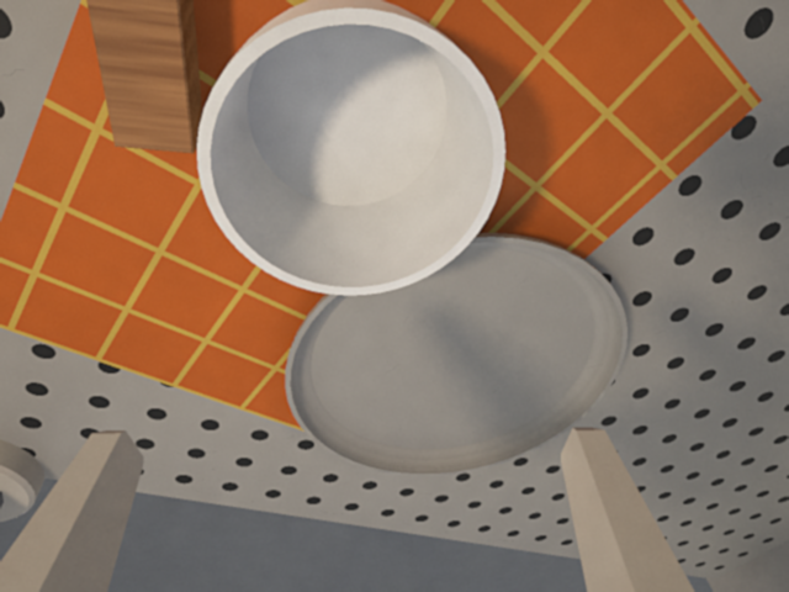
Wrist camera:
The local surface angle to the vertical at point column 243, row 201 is 5 degrees.
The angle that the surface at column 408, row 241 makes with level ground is 85 degrees.
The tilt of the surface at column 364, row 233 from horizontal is 83 degrees.
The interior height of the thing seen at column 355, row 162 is 6.3 cm.
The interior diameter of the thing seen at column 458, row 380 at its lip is 22.5 cm.
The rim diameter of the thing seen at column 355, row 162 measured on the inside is 10.8 cm.
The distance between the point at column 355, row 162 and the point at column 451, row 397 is 20.0 cm.
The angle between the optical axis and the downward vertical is 40 degrees.
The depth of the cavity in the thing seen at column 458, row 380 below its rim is 1.4 cm.
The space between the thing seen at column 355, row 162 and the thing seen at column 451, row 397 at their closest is 1.8 cm.
